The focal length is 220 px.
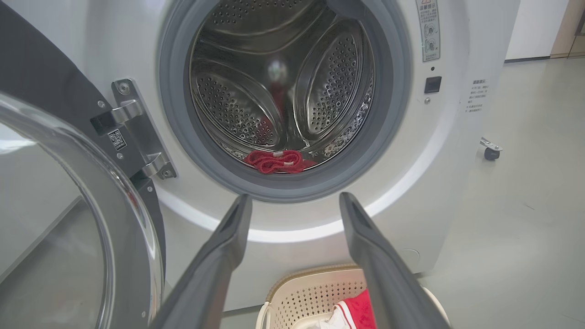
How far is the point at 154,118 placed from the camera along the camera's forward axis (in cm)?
26.7

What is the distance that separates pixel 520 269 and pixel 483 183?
0.353m

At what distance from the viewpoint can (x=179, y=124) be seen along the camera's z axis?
273mm

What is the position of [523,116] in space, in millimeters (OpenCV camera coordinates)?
(1258, -240, 1160)

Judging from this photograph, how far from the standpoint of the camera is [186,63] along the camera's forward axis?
0.247 m

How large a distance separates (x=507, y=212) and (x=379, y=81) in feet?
2.187

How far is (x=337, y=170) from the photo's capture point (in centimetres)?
34.6

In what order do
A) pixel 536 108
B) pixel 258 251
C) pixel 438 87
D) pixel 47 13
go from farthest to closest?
1. pixel 536 108
2. pixel 258 251
3. pixel 438 87
4. pixel 47 13

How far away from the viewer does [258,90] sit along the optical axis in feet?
1.954

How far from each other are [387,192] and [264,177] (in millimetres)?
198

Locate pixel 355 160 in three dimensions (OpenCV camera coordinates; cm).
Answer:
(9.6, 0.0, 33.5)

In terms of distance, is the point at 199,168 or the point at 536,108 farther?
the point at 536,108

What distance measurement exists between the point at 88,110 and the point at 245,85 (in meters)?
0.420

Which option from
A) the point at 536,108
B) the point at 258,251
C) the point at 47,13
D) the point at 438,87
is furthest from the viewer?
the point at 536,108

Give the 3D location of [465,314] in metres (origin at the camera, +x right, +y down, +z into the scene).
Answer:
(0.341, 0.300, 0.422)

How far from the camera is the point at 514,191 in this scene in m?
0.704

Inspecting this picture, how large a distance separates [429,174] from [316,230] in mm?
195

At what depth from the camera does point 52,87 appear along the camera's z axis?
0.163 meters

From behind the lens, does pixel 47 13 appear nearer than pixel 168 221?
Yes

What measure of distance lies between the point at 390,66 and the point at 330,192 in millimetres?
190

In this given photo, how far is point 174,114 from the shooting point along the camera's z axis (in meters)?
0.266

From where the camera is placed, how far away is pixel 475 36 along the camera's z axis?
0.242m

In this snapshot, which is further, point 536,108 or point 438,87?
point 536,108
